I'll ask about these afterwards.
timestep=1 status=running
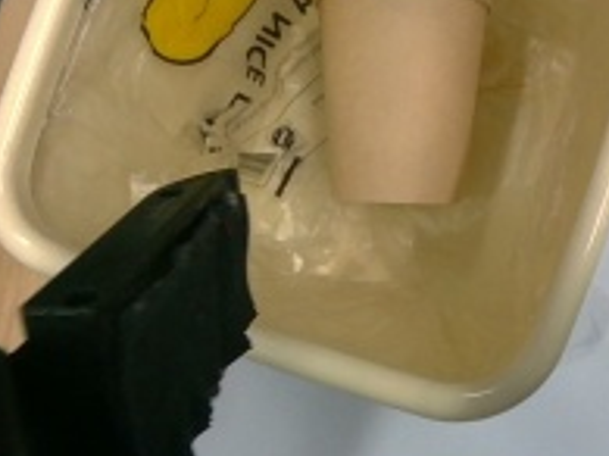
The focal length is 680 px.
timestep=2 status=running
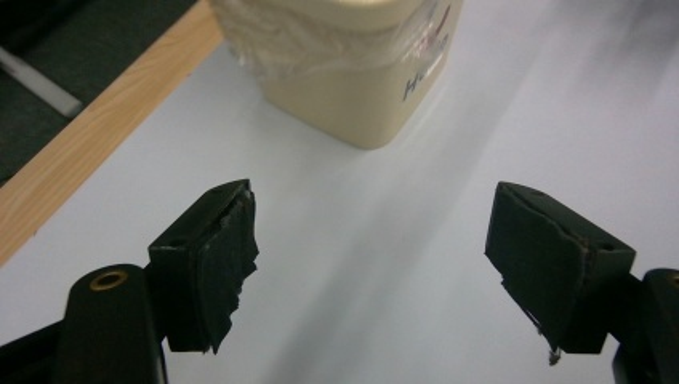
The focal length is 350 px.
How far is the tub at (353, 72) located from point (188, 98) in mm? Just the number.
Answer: 210
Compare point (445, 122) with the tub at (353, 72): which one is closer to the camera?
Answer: tub at (353, 72)
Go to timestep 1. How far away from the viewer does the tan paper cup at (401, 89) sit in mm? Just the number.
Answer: 249
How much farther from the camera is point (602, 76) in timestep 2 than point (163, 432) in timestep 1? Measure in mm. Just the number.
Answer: 231
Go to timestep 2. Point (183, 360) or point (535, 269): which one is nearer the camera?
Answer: point (535, 269)
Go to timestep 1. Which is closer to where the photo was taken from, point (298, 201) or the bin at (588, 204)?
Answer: bin at (588, 204)
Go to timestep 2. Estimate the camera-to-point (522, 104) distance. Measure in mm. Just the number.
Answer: 304
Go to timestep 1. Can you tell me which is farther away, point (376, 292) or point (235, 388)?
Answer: point (235, 388)
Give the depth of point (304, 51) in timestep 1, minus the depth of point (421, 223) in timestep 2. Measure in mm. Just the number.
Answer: 41
